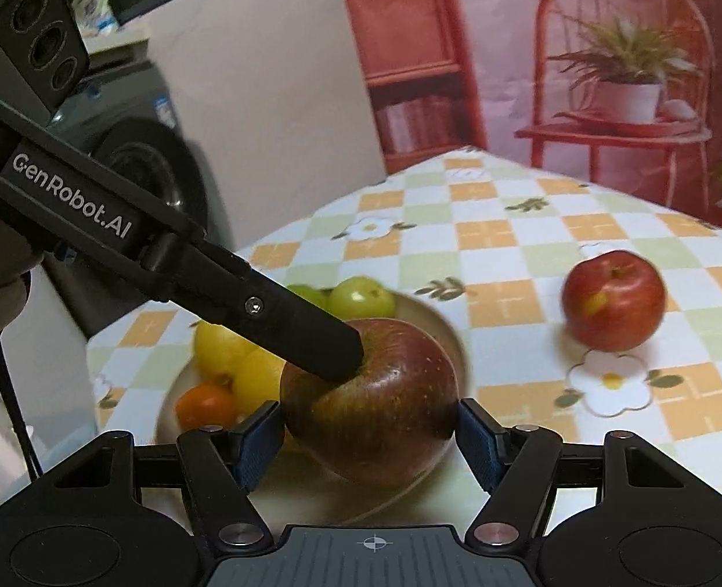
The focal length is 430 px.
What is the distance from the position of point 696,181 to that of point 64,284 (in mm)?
1427

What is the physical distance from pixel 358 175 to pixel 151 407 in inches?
39.42

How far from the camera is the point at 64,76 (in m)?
0.140

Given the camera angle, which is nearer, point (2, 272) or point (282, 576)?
point (282, 576)

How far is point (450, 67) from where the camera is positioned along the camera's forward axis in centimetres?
72.3

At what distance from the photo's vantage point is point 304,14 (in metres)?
0.955

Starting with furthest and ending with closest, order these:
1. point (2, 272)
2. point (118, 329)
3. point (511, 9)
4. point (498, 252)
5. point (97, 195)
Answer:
1. point (511, 9)
2. point (118, 329)
3. point (498, 252)
4. point (2, 272)
5. point (97, 195)

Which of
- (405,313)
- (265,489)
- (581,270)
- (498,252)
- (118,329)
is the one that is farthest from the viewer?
(118,329)

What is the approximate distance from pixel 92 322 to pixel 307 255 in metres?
0.720

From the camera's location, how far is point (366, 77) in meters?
0.764

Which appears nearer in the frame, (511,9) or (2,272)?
(2,272)

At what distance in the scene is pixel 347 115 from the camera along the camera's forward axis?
1.100m

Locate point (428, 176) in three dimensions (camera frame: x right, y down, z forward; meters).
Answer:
(0.088, -0.156, 0.557)

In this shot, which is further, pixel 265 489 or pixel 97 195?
pixel 265 489

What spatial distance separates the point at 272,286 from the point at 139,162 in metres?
1.159

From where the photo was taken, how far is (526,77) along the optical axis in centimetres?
70.8

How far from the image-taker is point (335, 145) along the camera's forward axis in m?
1.158

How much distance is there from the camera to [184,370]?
28.3 cm

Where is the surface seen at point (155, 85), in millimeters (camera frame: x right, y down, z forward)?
(-606, -614, 1070)

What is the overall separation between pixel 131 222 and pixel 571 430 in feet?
0.740

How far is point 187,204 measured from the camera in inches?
46.24

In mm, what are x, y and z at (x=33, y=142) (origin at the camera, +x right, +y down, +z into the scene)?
(-71, -33, 70)

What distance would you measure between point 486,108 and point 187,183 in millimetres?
849
